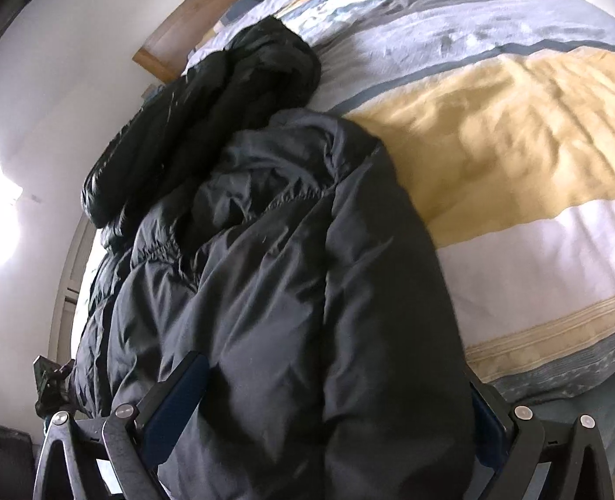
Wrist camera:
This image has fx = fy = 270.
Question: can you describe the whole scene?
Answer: it's a tilted view of a bed covered in grey, yellow and pale stripes, with a shiny black quilted garment spread over one side. dark gripper fingers come in at the bottom corners. there's a pale wall and a bright glow on the left, and something wooden at the top.

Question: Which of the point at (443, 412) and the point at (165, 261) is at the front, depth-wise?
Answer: point at (443, 412)

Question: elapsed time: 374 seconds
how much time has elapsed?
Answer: 374 seconds

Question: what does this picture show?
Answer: a black, puffy padded garment lies on a bed with striped bedding, with gripper fingers at the bottom of the view.

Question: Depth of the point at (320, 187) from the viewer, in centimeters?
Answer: 15.7

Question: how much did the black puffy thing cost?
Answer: i can't tell its price from a photo.

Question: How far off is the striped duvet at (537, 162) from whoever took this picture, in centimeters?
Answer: 11.9

